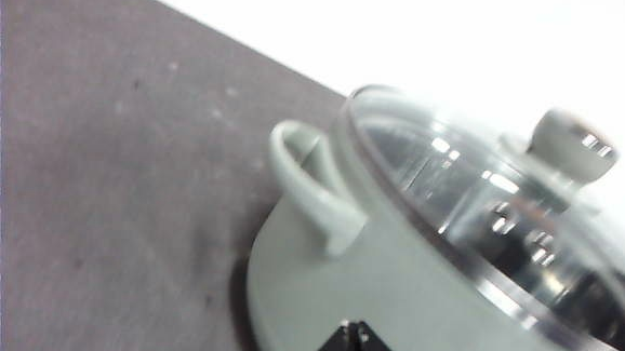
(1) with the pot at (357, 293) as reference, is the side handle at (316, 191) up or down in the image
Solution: up
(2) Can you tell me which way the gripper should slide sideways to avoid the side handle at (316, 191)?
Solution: right
